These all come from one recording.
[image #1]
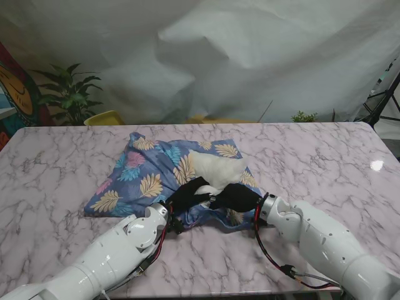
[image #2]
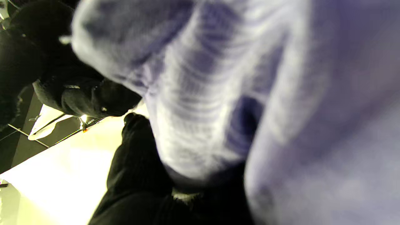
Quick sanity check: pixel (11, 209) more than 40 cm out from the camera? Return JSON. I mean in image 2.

{"value": true}

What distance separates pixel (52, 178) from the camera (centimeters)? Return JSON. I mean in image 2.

{"value_cm": 83.8}

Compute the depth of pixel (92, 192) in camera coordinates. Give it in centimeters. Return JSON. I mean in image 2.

{"value_cm": 74.0}

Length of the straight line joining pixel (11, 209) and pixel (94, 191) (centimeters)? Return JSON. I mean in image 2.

{"value_cm": 46.6}

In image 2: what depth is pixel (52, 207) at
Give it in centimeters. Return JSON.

{"value_cm": 77.3}

